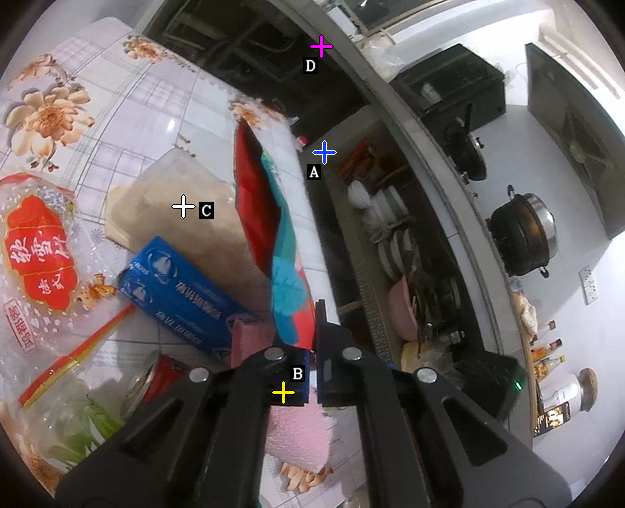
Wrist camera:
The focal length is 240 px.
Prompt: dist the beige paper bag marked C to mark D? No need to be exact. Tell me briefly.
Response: About 972 millimeters.

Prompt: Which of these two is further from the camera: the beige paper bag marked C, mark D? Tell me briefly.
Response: I'd go with mark D.

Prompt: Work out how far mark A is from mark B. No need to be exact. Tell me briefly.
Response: Close to 1065 millimeters.

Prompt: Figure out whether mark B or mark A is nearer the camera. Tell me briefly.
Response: I'd say mark B.

